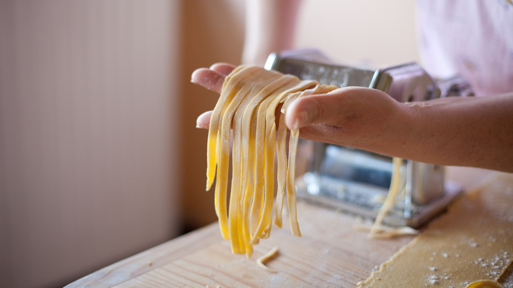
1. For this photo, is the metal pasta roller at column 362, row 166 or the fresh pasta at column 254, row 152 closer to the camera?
The fresh pasta
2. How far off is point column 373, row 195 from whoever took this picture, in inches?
25.1 in
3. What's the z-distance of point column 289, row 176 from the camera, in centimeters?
44.8 cm
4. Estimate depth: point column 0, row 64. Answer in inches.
31.8 in
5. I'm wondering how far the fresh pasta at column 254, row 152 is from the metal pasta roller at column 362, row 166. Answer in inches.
8.6 in
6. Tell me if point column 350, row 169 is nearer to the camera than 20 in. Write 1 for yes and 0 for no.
0
